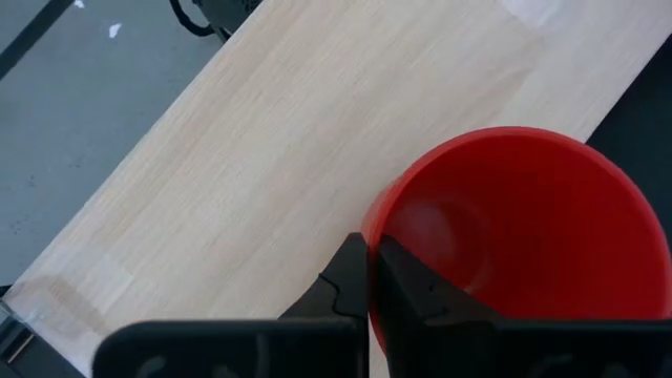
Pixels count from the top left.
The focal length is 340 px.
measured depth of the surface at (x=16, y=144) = 1.191 metres
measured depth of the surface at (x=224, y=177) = 0.186 metres
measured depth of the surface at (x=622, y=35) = 0.187 metres
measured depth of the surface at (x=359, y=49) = 0.190 metres
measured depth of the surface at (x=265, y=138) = 0.187 metres
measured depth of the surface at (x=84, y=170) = 1.181 metres
